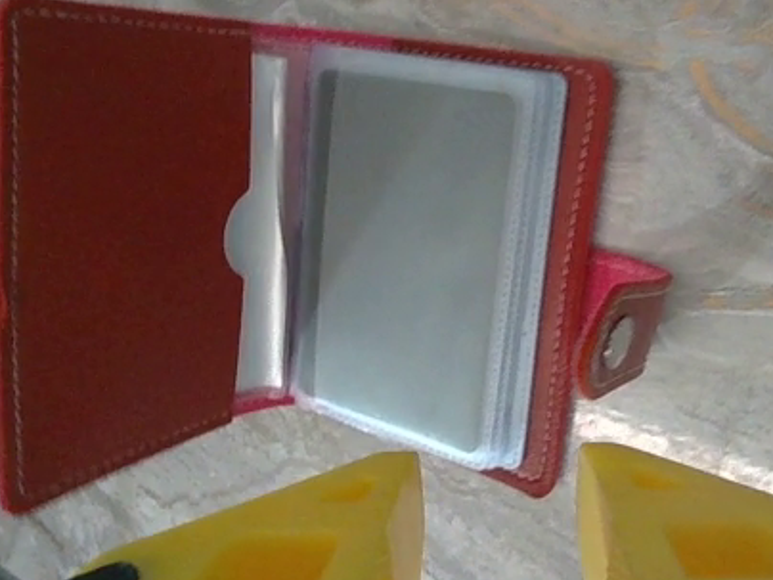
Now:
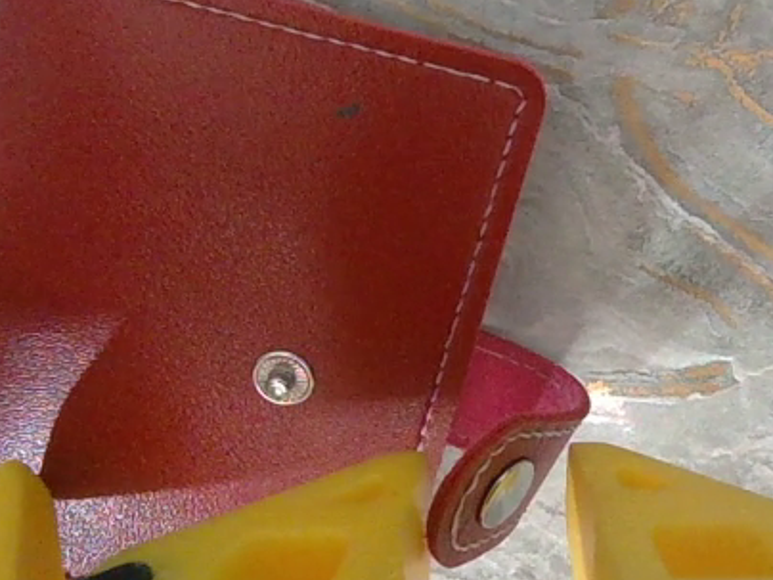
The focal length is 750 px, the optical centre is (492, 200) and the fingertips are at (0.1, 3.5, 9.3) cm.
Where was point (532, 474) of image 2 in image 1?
[632, 328]
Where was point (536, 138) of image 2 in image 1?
[617, 110]
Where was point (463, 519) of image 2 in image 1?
[597, 362]
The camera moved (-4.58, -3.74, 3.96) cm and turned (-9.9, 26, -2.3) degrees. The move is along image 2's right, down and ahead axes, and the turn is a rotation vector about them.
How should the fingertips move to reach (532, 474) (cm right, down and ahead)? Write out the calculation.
In image 1: (632, 328)
Lens distortion: small
Without the rotation = (632, 328) rotated by (9.9, -26, 2.3) degrees = (282, 195)
Shift in y = 195 − 474 = -279 px
Pixels from centre = 195 − 200 = -5 px
Depth = (focal length × move down − pixels from centre × move ahead) / shift = (750 × (-3.74) − (-5) × 3.96) / (-279) = (-2805 − (-19.8)) / (-279) = -2785.2 / (-279) = 10.0 cm
Right of the camera = (x − centre x) × depth / focal length = (532 − 492) × 10.0 / 750 = 0.5 cm
Down from the camera = (y − centre y) × depth / focal length = (474 − 200) × 10.0 / 750 = 3.7 cm
From the fingertips = (right, down, depth) − fingertips = (0.5, 3.7, 10.0) − (0.1, 3.5, 9.3) = (0.4, 0.2, 0.7) cm
If I closed now, would that point be between the fingertips? maybe
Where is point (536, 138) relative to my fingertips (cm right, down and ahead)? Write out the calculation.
In image 1: (617, 110)
Lens distortion: small
Without the rotation = (617, 110) rotated by (9.9, -26, 2.3) degrees = (273, -34)
Shift in x = 273 − 536 = -263 px
Pixels from centre = 273 − 492 = -219 px
Depth = (focal length × move right − pixels from centre × move ahead) / shift = (750 × (-4.58) − (-219) × 3.96) / (-263) = (-3435 − (-867.24)) / (-263) = -2567.76 / (-263) = 9.8 cm
Right of the camera = (x − centre x) × depth / focal length = (536 − 492) × 9.8 / 750 = 0.6 cm
Down from the camera = (y − centre y) × depth / focal length = (138 − 200) × 9.8 / 750 = -0.8 cm
From the fingertips = (right, down, depth) − fingertips = (0.6, -0.8, 9.8) − (0.1, 3.5, 9.3) = (0.5, -4.3, 0.5) cm
If I closed now, would that point be between the fingertips? no
